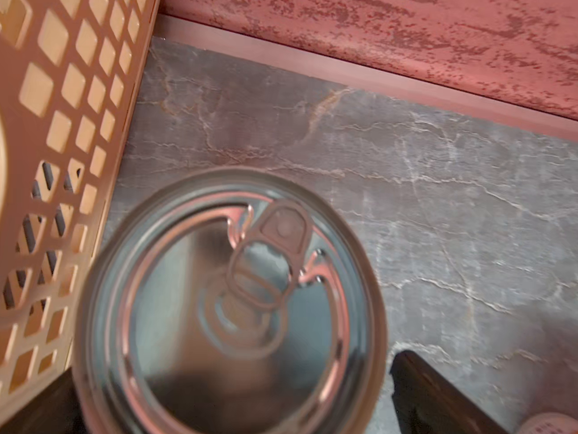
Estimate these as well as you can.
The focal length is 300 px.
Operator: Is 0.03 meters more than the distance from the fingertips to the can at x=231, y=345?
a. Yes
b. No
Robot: a
